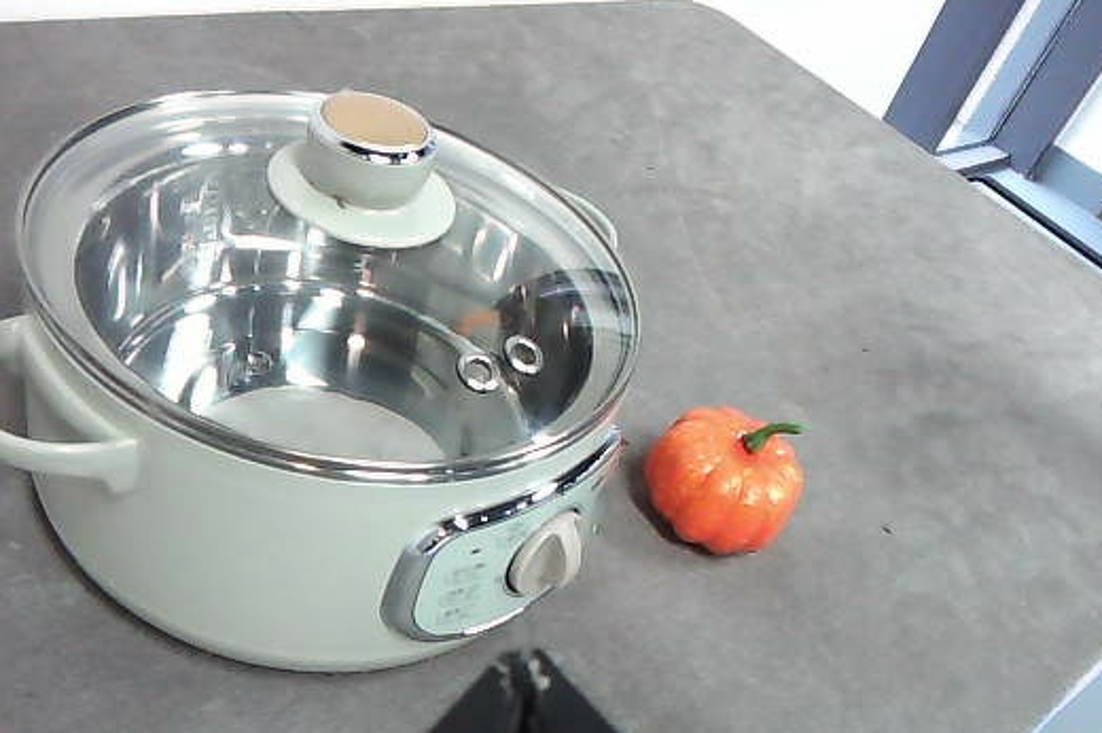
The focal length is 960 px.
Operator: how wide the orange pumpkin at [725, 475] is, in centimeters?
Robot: 8.0 centimeters
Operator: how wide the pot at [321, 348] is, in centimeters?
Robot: 23.5 centimeters
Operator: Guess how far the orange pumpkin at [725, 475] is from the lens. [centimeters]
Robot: 49.0 centimeters
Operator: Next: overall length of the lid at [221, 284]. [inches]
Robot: 9.8 inches
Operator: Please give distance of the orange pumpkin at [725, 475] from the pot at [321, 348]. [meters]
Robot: 0.220 meters
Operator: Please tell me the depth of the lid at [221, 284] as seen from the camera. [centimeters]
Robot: 45.1 centimeters
